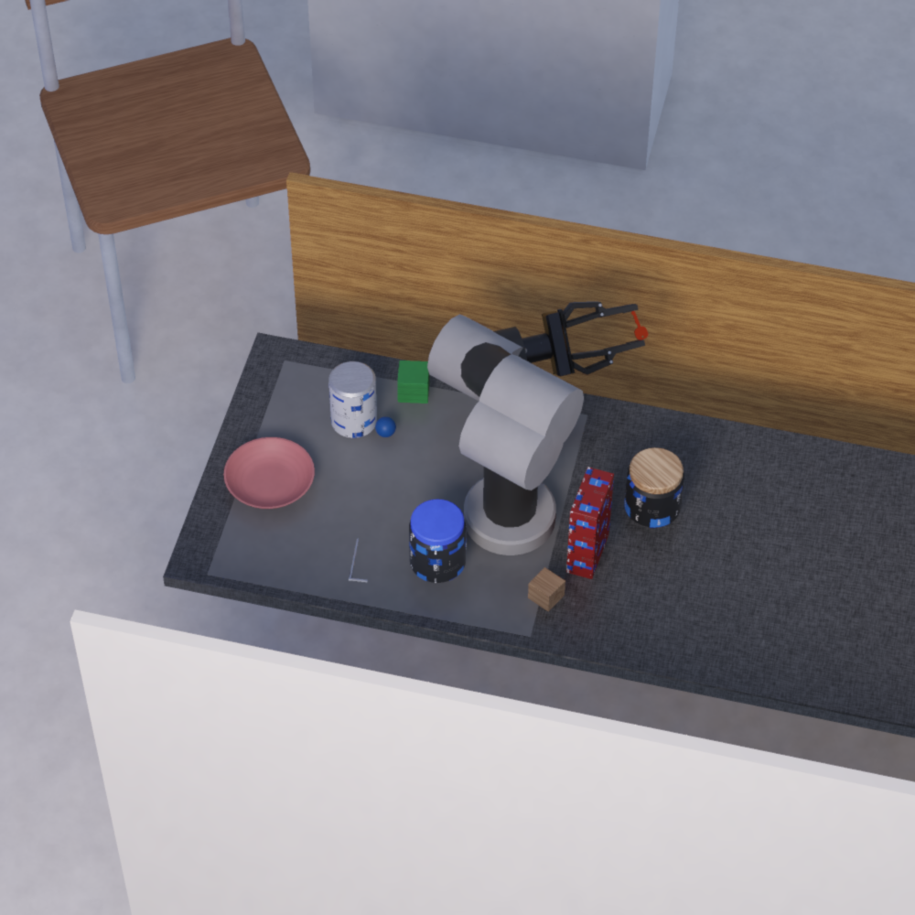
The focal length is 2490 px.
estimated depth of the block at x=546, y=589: 12.3 ft.
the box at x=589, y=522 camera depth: 12.2 ft.
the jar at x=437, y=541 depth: 12.2 ft.
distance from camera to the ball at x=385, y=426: 13.0 ft.
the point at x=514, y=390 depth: 12.1 ft.
